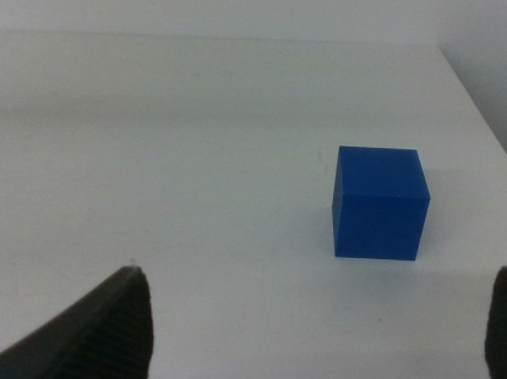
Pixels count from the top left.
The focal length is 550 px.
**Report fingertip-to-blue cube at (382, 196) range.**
19.2 centimeters

